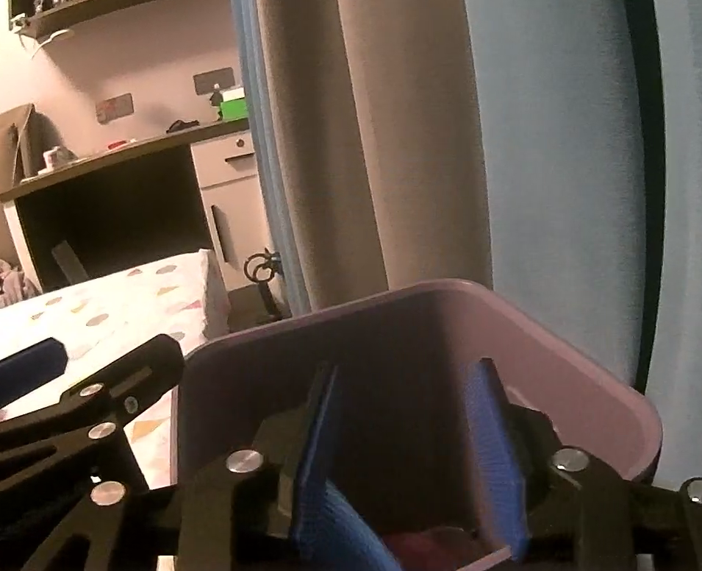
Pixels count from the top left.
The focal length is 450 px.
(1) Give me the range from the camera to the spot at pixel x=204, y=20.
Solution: Roughly 167.8 cm.
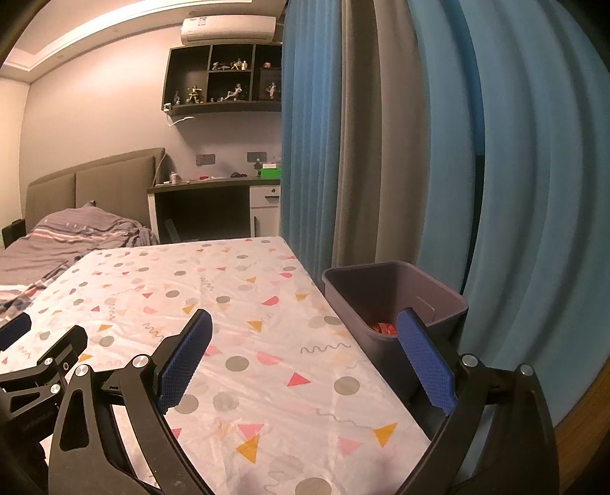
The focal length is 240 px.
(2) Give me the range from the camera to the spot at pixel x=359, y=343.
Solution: Roughly 33.2 cm.
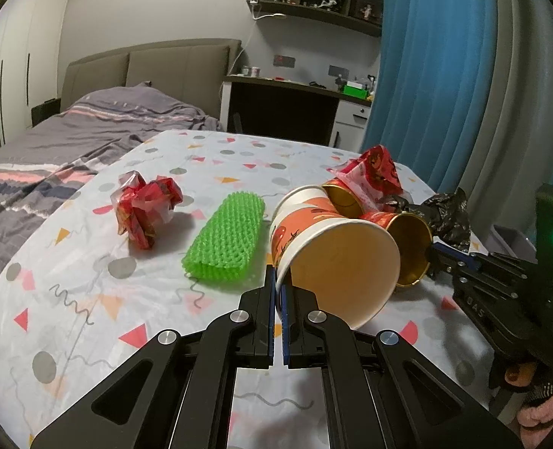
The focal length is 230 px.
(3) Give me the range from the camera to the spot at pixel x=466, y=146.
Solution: Roughly 50.8 cm.
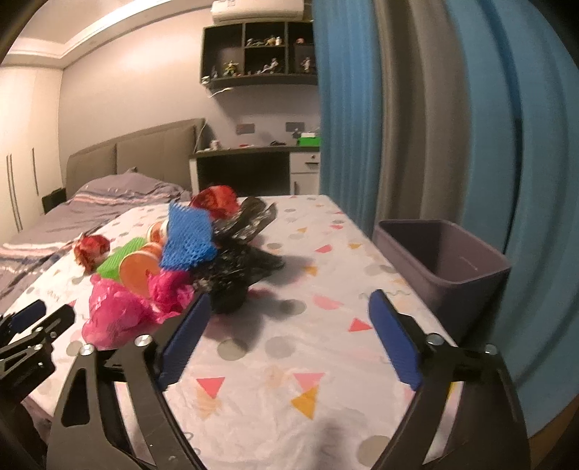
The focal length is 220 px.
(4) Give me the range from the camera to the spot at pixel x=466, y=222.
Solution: Roughly 39.3 cm.
